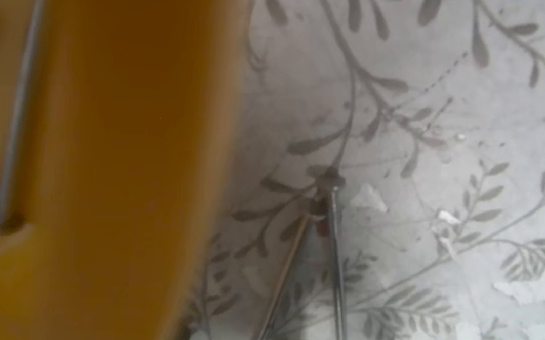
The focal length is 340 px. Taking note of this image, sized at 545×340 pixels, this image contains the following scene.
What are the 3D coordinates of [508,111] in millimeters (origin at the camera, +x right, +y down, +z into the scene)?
(54, -13, 70)

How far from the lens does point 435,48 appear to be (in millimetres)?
68

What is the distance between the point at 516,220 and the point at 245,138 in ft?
0.232

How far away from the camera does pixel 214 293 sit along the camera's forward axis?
93mm

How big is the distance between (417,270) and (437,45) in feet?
0.175

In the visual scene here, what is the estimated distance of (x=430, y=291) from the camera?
0.288 feet

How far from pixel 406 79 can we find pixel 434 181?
0.080ft

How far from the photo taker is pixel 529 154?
0.240ft

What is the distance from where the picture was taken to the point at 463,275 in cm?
8.5

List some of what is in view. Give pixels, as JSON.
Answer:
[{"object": "storage box", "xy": [117, 138]}]

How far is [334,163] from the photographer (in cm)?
7.8

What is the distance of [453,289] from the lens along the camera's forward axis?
87 mm

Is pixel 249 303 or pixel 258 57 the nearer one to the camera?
pixel 258 57

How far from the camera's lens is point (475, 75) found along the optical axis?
0.069m

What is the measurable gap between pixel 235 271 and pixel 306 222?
0.022m

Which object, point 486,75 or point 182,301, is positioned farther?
point 182,301

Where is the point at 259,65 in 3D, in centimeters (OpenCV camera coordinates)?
(-0.2, -2.0, 7.3)
